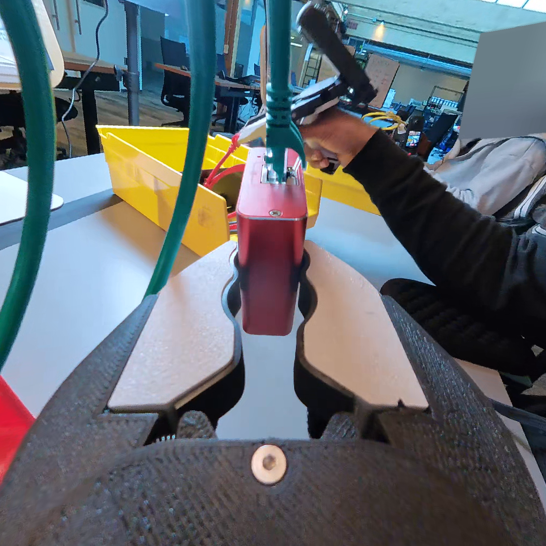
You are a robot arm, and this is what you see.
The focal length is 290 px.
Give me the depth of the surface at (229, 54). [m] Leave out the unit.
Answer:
4.741
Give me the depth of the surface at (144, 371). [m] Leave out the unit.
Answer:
0.070
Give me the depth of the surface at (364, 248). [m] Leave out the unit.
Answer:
0.528
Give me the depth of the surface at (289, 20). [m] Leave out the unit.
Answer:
0.074
